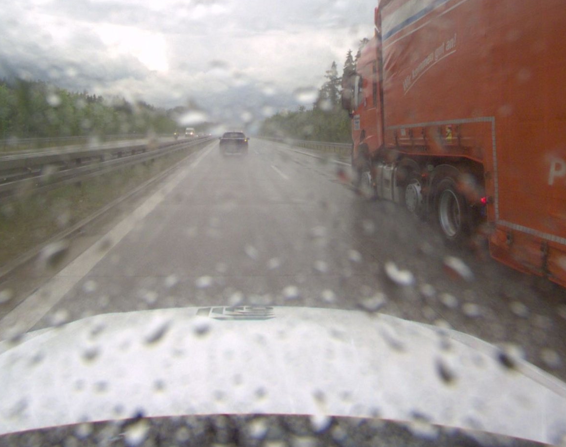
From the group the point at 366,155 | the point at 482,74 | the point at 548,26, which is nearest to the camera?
the point at 548,26

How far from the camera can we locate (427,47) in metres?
6.50

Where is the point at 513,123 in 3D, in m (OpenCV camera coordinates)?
(2.20, -1.00, 4.76)

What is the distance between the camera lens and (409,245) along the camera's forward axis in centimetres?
657

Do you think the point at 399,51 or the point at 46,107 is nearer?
the point at 399,51

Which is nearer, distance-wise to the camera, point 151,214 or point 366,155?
point 151,214

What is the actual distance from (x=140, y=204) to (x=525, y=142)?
7081mm

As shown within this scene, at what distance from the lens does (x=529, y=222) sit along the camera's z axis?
497 centimetres

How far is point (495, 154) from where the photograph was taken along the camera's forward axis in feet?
17.7

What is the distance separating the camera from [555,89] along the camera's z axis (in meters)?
4.17

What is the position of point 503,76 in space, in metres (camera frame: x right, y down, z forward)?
(2.18, -1.49, 4.79)

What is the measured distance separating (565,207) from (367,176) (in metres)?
6.02

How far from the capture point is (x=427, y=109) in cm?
681

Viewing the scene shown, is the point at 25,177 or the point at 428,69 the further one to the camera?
the point at 25,177

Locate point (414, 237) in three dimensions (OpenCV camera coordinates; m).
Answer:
(1.79, 0.12, 7.02)

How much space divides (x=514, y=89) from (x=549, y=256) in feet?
5.23

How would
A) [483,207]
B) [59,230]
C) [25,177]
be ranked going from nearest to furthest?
[483,207] → [59,230] → [25,177]

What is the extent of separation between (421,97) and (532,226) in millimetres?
2741

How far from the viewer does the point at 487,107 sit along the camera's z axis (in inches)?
203

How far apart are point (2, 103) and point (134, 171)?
92.8ft

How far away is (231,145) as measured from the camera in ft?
86.1

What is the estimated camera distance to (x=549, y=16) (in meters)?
4.11

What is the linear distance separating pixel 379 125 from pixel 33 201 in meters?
6.59
